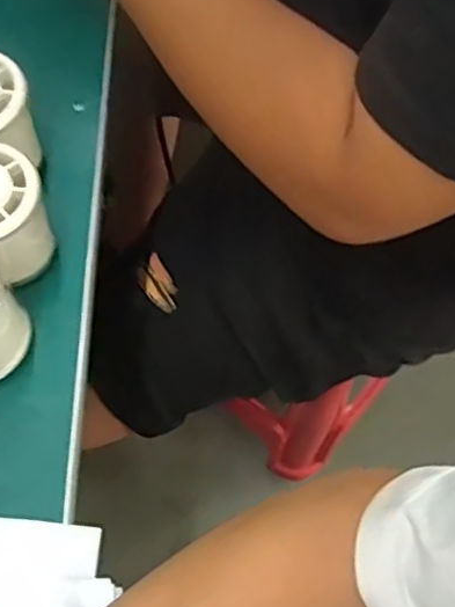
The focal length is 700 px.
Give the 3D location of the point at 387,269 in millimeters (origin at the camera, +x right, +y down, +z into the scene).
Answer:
(125, -25, 582)

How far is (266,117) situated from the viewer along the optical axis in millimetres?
391

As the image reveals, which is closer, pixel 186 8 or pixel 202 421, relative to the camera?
pixel 186 8

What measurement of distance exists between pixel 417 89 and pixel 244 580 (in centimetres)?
23.8

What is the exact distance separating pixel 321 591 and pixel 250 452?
2.659 feet

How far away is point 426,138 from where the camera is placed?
0.36m

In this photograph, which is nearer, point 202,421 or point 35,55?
point 35,55

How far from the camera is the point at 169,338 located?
0.61 metres

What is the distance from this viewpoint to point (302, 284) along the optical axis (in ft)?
1.93

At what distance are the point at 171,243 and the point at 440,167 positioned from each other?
28.9 cm

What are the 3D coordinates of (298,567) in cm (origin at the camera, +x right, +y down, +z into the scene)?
(3.1, 11.5, 30.2)

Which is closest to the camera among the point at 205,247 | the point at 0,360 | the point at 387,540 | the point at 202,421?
the point at 387,540

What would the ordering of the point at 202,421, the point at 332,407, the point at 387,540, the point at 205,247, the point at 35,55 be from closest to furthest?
the point at 387,540 → the point at 35,55 → the point at 205,247 → the point at 332,407 → the point at 202,421

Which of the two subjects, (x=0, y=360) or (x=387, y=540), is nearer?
(x=387, y=540)

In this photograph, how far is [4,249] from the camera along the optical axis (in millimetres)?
363

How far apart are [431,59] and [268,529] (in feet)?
0.74

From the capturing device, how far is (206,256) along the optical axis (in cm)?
58.5

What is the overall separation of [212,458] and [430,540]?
2.718 feet

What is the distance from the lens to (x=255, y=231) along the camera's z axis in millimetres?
578

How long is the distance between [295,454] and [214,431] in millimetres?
130

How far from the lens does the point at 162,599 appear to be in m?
0.28

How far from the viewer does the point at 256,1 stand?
386 millimetres

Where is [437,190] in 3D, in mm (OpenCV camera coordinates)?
(104, -55, 375)
